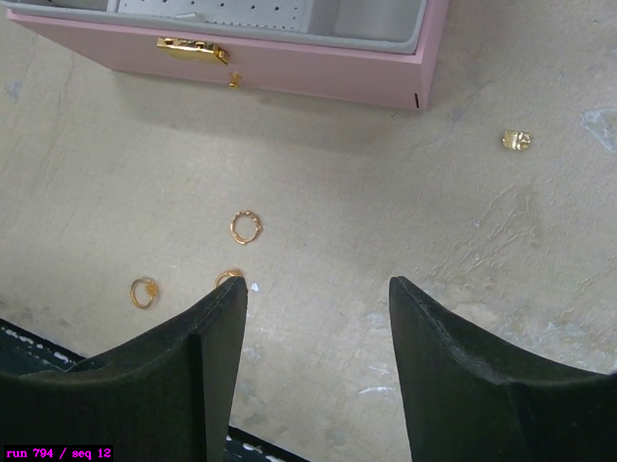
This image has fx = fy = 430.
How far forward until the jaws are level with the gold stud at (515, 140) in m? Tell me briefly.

Roughly 0.111 m ahead of the tips.

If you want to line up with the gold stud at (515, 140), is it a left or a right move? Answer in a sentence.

For the gold stud at (515, 140), it's right.

